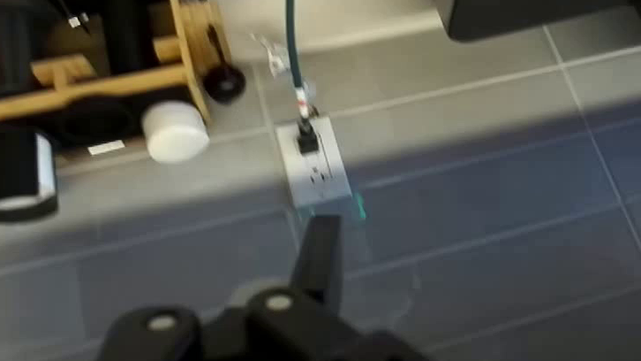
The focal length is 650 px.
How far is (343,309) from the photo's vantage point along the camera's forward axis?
73.2cm

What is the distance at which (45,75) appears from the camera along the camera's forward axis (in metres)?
0.69

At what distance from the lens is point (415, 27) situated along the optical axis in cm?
87.7

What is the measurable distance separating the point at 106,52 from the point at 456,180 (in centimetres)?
44.3

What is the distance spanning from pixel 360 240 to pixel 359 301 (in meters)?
0.07

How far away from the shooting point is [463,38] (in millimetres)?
710

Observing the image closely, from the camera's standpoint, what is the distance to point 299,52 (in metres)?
0.86

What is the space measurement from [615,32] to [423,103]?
0.31 m

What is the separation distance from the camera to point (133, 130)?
2.432ft

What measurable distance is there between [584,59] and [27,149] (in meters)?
0.69

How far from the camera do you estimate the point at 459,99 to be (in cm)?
83.5

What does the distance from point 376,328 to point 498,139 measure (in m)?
0.29

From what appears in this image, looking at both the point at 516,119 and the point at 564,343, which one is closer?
the point at 564,343

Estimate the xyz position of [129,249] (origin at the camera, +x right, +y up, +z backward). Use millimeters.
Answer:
(-212, -77, -756)

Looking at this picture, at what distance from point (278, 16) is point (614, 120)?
0.47 metres

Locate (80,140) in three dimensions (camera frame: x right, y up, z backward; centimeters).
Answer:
(-25.8, 4.4, -73.9)

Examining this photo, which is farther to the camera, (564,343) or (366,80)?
(366,80)

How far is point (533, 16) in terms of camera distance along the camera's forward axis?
2.295 feet

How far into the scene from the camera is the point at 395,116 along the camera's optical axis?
32.50 inches

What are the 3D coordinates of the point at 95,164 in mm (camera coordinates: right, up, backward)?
(-261, 20, -794)
